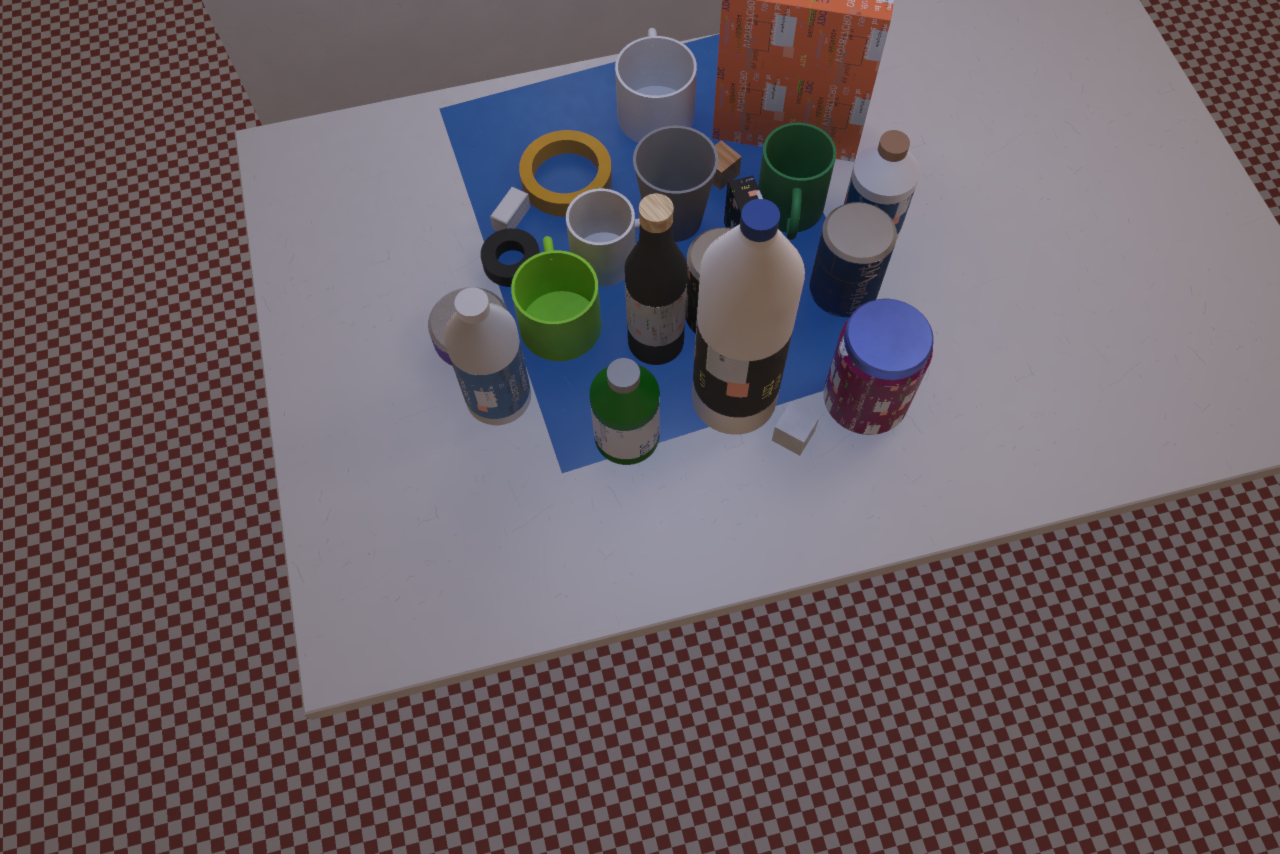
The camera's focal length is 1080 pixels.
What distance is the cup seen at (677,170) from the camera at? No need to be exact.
1.19 metres
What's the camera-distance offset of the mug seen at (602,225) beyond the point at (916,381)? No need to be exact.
0.19 metres
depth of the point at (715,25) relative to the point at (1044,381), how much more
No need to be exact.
0.45 metres
